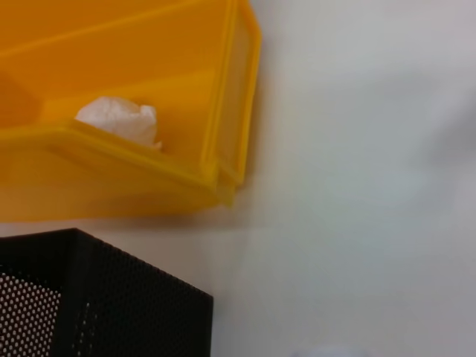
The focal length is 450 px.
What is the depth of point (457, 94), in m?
0.24
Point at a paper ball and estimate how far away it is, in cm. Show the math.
Pixel: (120, 120)
Edge pixels: (82, 108), (156, 128)
Apparent span = √((156 − 82)² + (128 − 108)²) = 77 px
Actual span ≈ 5.2 cm
Depth = focal length × actual span ÷ apparent span = 450 × 5.2 ÷ 77 = 30.4 cm
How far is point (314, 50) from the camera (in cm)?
29.6
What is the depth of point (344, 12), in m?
0.30
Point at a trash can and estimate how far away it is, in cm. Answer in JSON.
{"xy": [222, 112], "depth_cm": 23.0}
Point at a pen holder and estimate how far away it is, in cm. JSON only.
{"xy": [97, 297], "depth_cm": 16.2}
